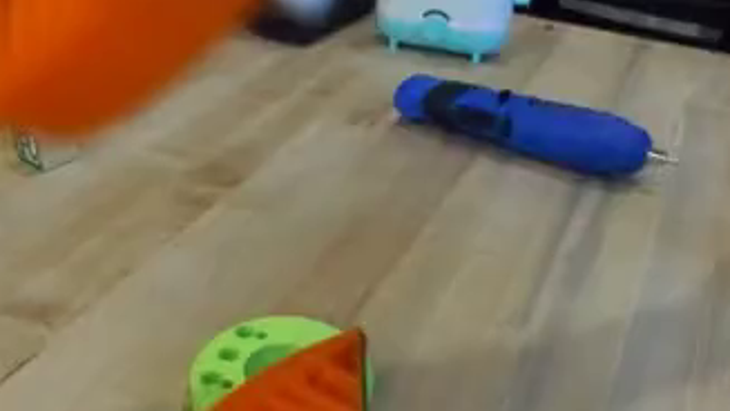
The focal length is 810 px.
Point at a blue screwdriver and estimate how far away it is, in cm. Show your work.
Pixel: (577, 137)
Opposite edges: (396, 99), (671, 158)
Size in the image = √((671 - 396)² + (158 - 99)²) = 281 px
True size ≈ 22.6 cm
Distance from the camera = focal length · true size / size in the image = 810 · 22.6 / 281 = 65.1 cm
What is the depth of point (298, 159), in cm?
61.2
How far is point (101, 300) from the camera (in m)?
0.46
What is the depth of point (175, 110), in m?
0.67
